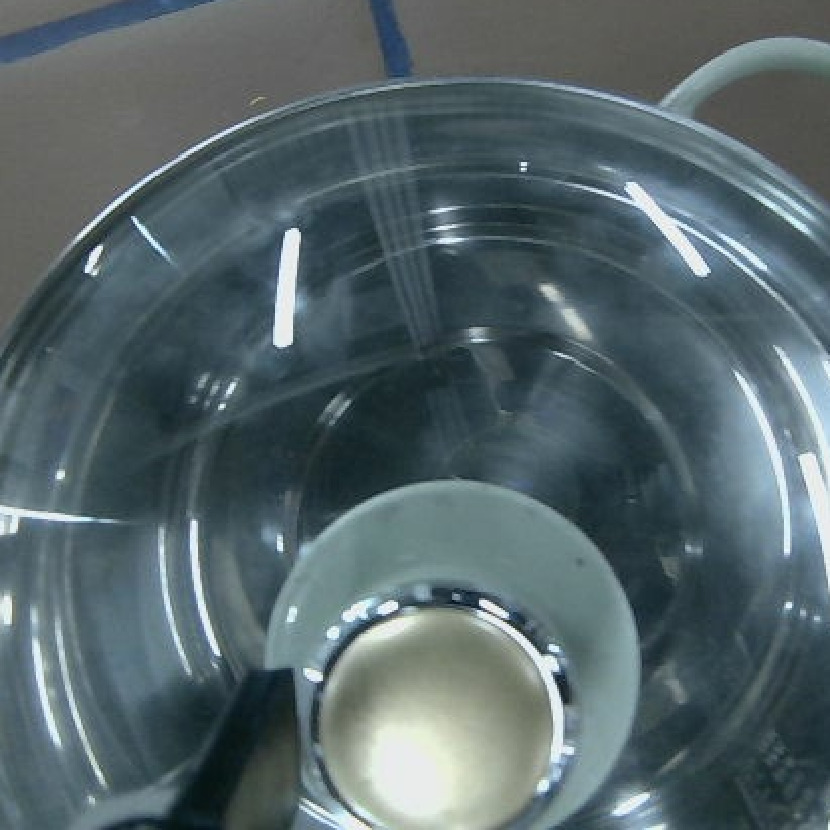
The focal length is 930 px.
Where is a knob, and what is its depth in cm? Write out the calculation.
Location: (441, 711)
Opposite edges: (316, 717), (562, 717)
Size in the image = 562 - 316 = 246 px
True size ≈ 3.9 cm
Distance = focal length × true size / size in the image = 930 × 3.9 / 246 = 14.7 cm
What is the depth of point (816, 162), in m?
0.335
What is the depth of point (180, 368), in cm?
24.4
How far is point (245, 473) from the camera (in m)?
0.273
